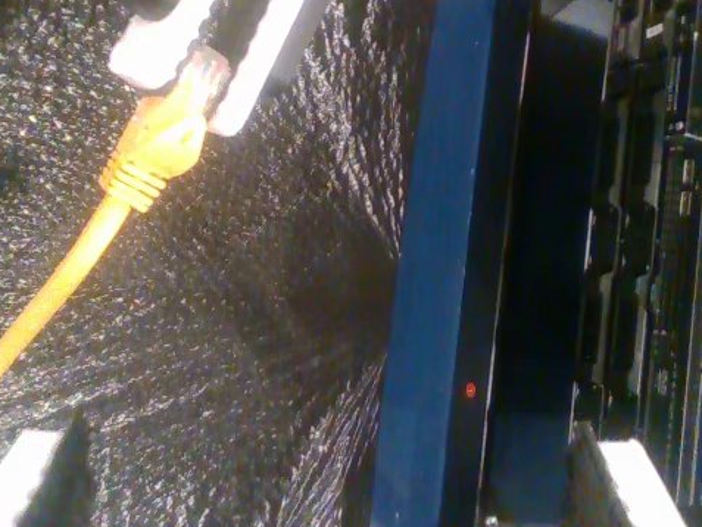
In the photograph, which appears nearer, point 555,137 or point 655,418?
point 655,418

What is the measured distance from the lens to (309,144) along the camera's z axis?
0.585 meters

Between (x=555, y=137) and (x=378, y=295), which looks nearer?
(x=378, y=295)

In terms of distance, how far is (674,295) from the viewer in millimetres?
509

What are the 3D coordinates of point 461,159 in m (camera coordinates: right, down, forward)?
(0.086, -0.081, 0.696)

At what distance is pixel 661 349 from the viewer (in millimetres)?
513

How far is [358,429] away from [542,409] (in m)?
0.172

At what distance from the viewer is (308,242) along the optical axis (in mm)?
590

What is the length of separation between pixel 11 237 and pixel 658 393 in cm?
37.1

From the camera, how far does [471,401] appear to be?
68.6cm

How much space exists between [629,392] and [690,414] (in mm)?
41

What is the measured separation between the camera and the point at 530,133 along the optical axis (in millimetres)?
686

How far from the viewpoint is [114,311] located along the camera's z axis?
0.526 meters

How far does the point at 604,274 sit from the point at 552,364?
0.169 meters

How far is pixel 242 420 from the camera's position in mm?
566

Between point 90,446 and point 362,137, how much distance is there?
26.2 centimetres

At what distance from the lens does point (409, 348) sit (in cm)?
68.3

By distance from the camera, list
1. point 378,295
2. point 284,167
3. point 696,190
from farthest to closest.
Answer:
point 378,295 > point 284,167 > point 696,190

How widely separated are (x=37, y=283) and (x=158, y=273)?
70 millimetres

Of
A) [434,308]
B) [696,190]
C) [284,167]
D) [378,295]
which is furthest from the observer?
[434,308]

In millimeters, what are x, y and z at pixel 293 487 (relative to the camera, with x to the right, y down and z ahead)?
(-37, 144, 583)

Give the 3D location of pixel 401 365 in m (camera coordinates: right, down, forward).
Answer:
(0.038, 0.077, 0.679)

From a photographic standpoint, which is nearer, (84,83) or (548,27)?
(84,83)
